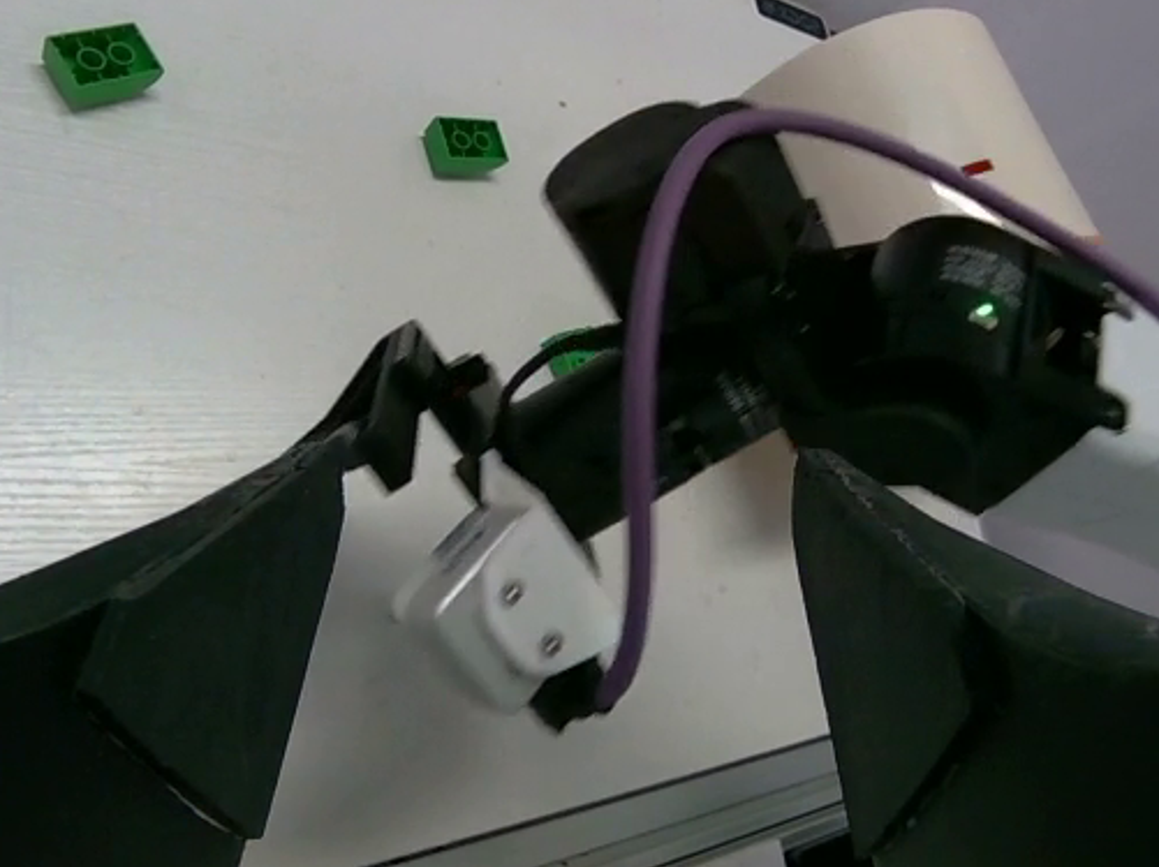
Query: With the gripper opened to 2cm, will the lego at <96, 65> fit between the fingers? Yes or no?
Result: no
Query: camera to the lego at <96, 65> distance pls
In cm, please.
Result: roughly 47.6cm
